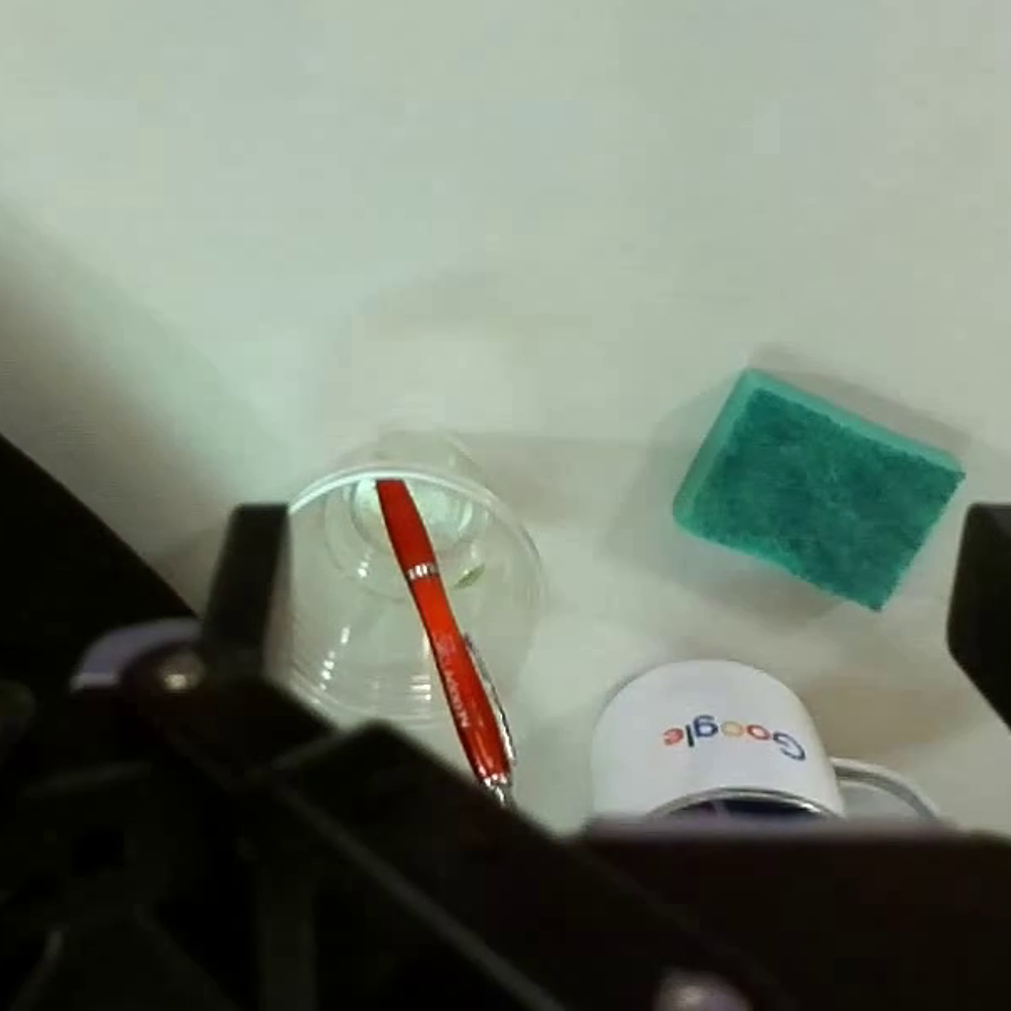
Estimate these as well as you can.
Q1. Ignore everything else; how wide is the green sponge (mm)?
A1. 82

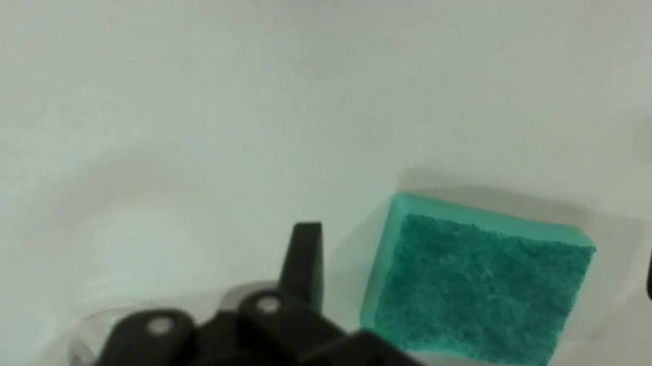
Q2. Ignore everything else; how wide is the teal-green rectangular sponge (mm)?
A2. 80

